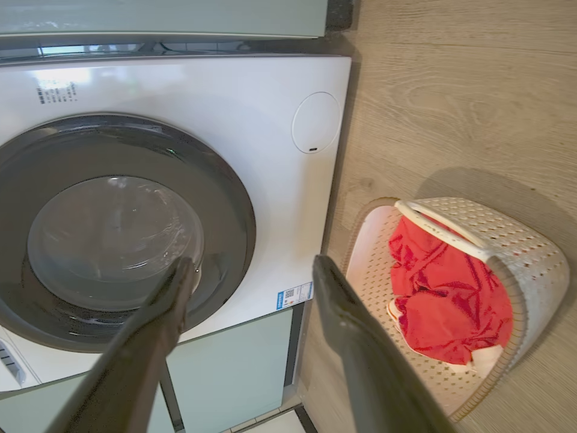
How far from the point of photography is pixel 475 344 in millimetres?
420

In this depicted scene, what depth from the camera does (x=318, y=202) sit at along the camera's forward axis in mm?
687

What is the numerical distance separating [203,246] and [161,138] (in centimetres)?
24.3

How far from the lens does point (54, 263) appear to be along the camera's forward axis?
0.47m

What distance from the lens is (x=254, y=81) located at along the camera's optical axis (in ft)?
1.60

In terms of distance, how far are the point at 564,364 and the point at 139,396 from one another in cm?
49.8

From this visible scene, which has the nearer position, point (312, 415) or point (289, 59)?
point (289, 59)

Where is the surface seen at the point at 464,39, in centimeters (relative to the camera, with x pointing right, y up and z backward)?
(23.4, 23.7, -41.9)

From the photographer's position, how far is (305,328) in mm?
1024

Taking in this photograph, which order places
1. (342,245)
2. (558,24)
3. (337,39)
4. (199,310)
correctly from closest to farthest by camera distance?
(558,24) → (337,39) → (199,310) → (342,245)

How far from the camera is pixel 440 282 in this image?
1.446ft

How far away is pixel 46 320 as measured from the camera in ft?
1.55

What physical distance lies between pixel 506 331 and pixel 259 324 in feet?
1.92

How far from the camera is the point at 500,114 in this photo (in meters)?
0.40

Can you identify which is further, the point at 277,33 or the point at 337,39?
the point at 337,39

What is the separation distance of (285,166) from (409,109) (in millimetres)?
232

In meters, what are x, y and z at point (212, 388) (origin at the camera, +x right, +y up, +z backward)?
(-0.227, -0.515, -0.861)

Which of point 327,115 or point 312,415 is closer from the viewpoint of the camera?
point 327,115

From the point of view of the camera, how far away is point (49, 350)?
53.1 cm

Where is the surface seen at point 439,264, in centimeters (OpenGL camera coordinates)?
(20.4, -6.5, -43.3)

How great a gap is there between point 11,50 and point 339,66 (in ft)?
1.66

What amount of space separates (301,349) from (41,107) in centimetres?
103.7

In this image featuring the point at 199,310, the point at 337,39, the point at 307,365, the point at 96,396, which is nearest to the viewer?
the point at 96,396
